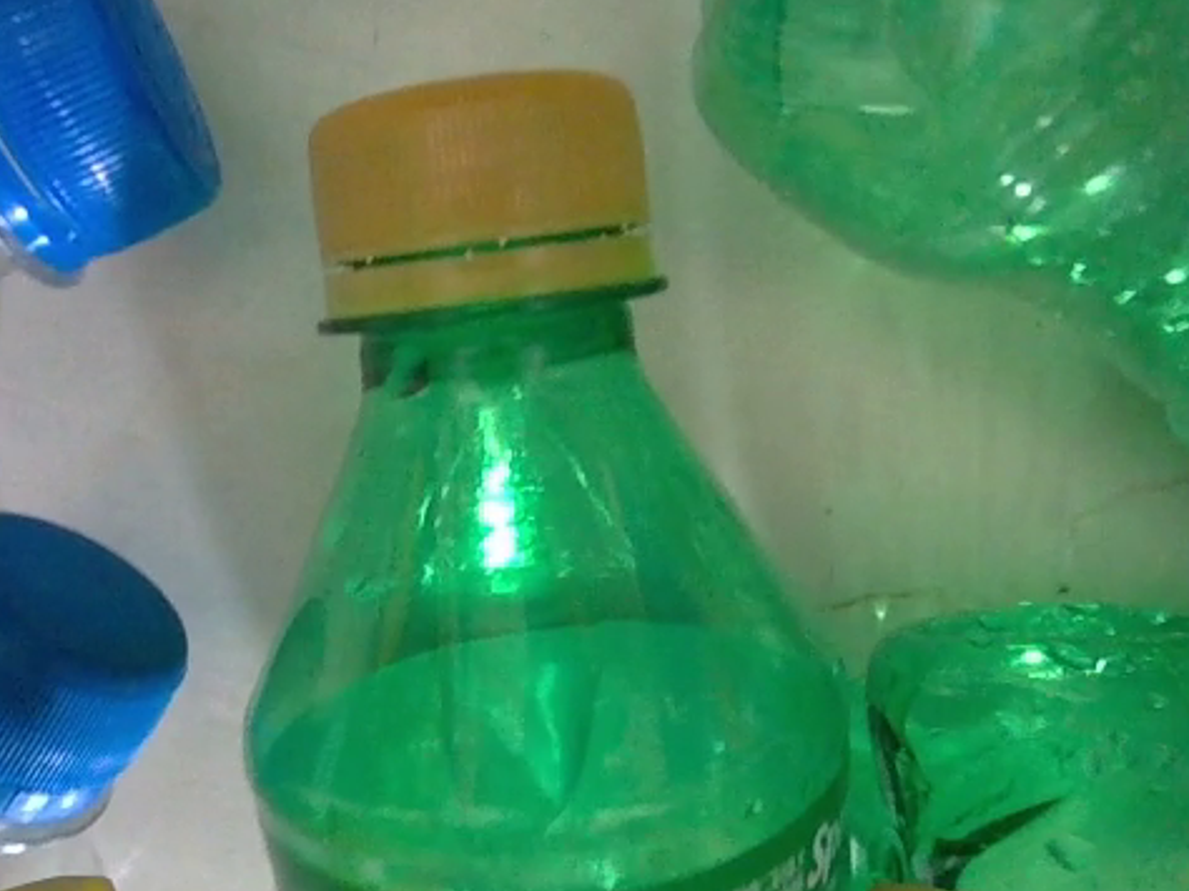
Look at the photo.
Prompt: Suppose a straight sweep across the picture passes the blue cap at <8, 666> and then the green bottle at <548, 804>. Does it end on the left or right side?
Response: Right.

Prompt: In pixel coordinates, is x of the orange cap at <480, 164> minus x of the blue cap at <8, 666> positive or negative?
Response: Positive.

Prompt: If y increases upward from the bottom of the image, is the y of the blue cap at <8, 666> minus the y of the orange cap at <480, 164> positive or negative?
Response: Negative.

